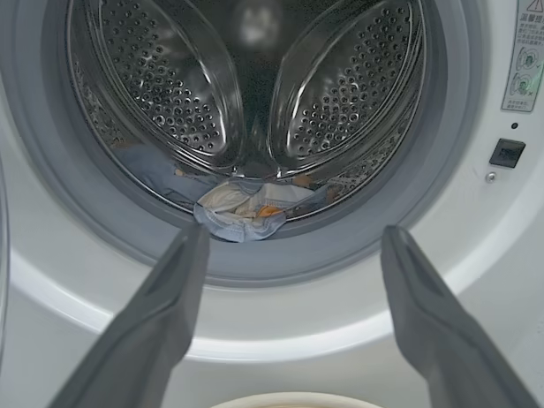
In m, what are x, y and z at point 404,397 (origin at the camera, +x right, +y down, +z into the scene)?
(0.143, 0.209, 0.462)

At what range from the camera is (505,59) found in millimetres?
283

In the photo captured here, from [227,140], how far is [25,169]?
1.216 ft

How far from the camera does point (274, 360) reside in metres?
0.43

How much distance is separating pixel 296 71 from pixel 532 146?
0.38 meters

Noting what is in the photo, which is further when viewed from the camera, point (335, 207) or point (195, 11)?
point (195, 11)

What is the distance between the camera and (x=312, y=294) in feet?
1.34

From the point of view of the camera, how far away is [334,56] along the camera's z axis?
60.8 centimetres

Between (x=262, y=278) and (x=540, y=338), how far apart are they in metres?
0.73

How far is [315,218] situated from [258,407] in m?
0.19

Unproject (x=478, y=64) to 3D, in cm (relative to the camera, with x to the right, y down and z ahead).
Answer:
(14.1, -9.6, 28.3)

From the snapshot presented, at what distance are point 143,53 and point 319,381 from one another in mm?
475

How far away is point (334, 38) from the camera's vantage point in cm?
59.4

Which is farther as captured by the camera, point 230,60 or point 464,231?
point 230,60

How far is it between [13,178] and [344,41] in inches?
17.50

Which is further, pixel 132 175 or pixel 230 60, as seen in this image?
pixel 230 60

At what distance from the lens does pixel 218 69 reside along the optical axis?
0.63m

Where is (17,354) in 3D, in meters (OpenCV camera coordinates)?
(-0.234, 0.139, 0.419)

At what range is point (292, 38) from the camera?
1.959 ft

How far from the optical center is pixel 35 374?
0.43m

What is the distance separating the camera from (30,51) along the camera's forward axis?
286mm
